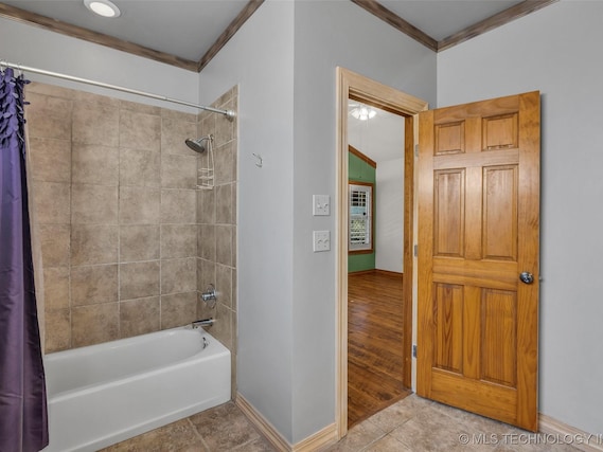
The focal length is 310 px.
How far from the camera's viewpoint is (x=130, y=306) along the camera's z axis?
8.24 feet

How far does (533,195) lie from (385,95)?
108 centimetres

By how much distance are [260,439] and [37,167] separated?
7.53ft

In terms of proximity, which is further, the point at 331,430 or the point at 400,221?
the point at 400,221

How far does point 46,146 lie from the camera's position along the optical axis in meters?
2.20

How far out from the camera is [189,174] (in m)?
2.75

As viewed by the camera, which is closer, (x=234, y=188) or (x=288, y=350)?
(x=288, y=350)

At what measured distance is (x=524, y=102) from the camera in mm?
1782

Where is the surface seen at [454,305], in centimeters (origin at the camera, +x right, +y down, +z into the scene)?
(104, 54, 205)

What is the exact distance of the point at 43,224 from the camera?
2.22 metres

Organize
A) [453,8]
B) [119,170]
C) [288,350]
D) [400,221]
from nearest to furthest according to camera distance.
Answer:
[288,350] → [453,8] → [119,170] → [400,221]

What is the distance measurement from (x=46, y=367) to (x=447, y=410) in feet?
8.78

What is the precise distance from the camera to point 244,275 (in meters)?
2.08

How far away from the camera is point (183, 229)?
2.74m

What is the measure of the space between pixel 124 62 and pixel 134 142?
0.62 m

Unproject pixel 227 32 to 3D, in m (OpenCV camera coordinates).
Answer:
(-0.53, -1.40, 2.26)

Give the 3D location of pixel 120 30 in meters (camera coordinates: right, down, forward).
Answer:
(-1.32, -1.43, 2.31)

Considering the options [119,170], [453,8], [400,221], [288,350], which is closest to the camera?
[288,350]

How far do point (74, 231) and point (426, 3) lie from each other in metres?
2.87

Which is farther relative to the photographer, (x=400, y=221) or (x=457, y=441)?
(x=400, y=221)

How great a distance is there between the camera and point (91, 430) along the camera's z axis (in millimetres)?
1757

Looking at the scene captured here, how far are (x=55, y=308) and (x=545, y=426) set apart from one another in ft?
10.8

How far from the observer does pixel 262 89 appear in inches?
74.4
